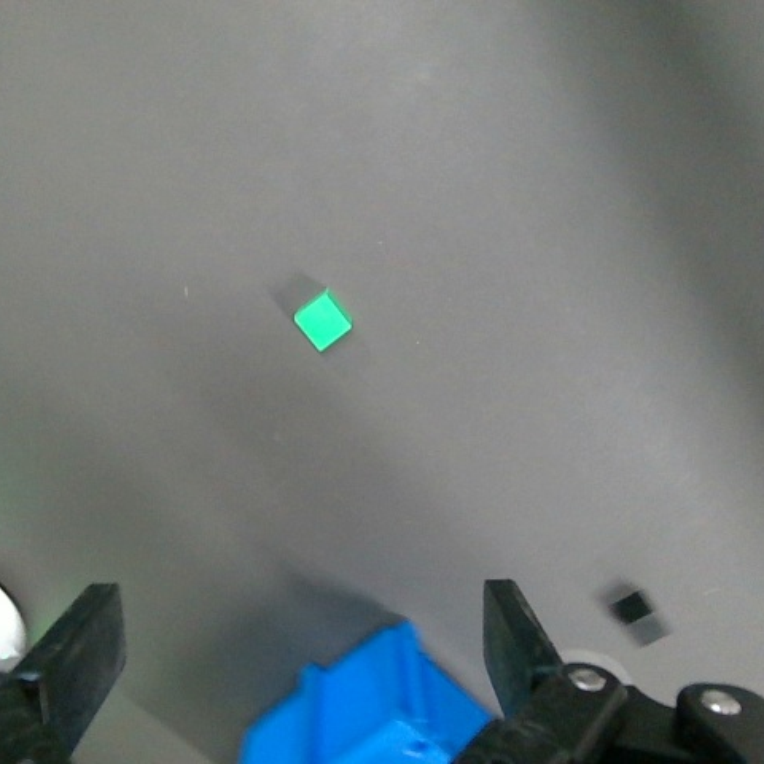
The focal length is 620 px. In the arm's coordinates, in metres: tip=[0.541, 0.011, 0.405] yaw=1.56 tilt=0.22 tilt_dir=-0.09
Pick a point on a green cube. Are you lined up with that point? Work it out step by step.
Green cube: pixel (323, 319)
Where the gripper would land: (338, 328)
Error right in the picture ≈ -0.012 m
Error up in the picture ≈ 0.008 m
Picture right, in the arm's axes = (cos(yaw), sin(yaw)) = (cos(1.56), sin(1.56)) = (0.011, 1.000)
Picture up, in the arm's axes = (-sin(yaw), cos(yaw)) = (-1.000, 0.011)
Move = error right × picture right + error up × picture up = -0.012 × (0.011, 1.000) + 0.008 × (-1.000, 0.011) = (-0.008, -0.012) m
New position = tip + move = (0.541, 0.011) + (-0.008, -0.012) = (0.533, -0.001) m
Distance to move = √((-0.008)² + (-0.012)²) = 0.014 m
Lined up (within 0.02 m)? 0.014 < 0.02, so yes
